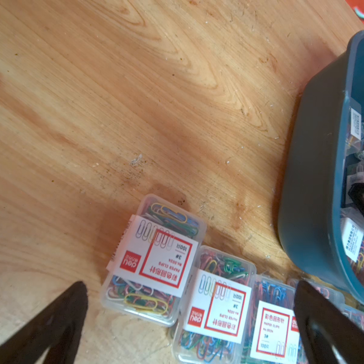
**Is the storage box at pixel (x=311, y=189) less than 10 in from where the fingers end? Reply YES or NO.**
YES

